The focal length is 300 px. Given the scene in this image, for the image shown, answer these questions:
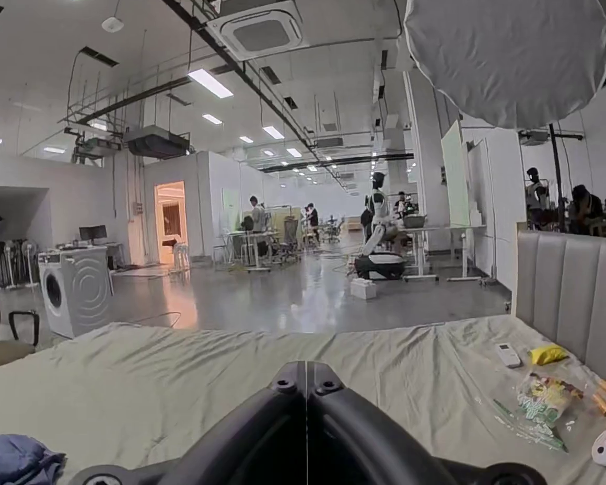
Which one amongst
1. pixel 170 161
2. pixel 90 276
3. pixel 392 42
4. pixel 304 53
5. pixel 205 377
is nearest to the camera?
pixel 205 377

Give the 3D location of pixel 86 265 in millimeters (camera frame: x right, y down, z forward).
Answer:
(-2090, 225, 2369)

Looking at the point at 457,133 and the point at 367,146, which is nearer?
the point at 457,133

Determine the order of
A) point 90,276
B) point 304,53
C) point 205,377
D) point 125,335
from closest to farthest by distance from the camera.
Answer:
point 205,377, point 125,335, point 90,276, point 304,53

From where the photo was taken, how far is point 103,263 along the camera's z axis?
2575 mm

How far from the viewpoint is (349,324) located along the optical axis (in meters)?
2.584

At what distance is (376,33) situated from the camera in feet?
16.886

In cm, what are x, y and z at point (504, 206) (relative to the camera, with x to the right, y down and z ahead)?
(213.8, -38.0, 266.7)

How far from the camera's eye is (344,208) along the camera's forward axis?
7.806 metres

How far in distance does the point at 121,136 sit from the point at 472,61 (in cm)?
803.3

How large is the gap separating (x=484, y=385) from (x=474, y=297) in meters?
2.610

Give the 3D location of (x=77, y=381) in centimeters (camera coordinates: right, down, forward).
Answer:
(-74.4, 45.8, 72.1)

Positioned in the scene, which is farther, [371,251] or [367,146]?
[367,146]

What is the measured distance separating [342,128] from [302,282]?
5450 mm

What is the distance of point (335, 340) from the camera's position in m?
1.071

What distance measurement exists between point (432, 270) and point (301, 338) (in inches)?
149.40

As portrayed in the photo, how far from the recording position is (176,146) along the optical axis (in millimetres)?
7068

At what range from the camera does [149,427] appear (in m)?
0.556

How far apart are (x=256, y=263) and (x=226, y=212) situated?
2367 mm

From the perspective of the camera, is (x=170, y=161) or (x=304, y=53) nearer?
(x=304, y=53)

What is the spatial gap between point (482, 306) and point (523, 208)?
39.79 inches

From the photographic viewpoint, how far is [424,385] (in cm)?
68.7

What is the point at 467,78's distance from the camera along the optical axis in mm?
983
